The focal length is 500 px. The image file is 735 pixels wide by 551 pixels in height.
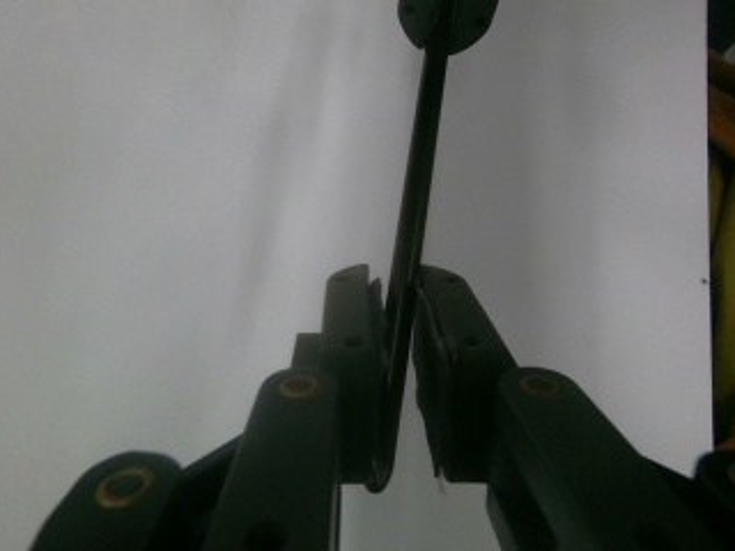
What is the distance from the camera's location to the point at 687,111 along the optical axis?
199 millimetres

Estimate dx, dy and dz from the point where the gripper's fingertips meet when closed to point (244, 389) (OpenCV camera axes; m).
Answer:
(-0.042, 0.027, 0.035)

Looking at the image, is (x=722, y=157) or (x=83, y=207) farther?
(x=722, y=157)

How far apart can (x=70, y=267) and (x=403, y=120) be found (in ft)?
0.392

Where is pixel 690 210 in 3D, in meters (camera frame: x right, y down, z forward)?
(0.119, -0.024, 0.189)

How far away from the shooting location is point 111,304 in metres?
0.147

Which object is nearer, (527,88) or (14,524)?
(14,524)

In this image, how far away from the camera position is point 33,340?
0.141 m

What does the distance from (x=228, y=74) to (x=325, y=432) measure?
146 millimetres

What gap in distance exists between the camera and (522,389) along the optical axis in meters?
0.071

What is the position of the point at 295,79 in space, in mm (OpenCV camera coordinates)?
(-25, -69, 173)

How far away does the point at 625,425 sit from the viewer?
0.167 meters

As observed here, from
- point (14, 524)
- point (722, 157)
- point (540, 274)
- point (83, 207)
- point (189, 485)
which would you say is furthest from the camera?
point (722, 157)

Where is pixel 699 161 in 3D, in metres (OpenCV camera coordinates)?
(0.126, -0.043, 0.194)

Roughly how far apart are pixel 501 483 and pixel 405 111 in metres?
0.138

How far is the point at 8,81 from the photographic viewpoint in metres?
0.156

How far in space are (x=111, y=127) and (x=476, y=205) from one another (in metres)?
0.125

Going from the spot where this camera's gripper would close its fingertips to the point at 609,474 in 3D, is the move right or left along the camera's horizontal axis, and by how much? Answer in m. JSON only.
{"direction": "right", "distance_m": 0.022}

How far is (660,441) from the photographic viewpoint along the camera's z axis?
16.7 centimetres

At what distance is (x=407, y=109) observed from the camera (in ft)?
0.585

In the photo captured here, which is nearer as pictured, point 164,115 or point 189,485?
point 189,485

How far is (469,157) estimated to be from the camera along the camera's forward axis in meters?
0.178

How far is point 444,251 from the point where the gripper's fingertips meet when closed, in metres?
0.061

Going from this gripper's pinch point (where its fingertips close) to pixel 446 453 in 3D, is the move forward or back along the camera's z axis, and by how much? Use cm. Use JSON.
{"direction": "back", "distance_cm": 3.4}

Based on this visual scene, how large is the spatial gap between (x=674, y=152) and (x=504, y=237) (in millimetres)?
80

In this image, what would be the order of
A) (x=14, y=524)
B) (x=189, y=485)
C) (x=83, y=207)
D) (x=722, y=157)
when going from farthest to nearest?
(x=722, y=157)
(x=83, y=207)
(x=14, y=524)
(x=189, y=485)

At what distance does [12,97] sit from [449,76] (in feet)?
0.486
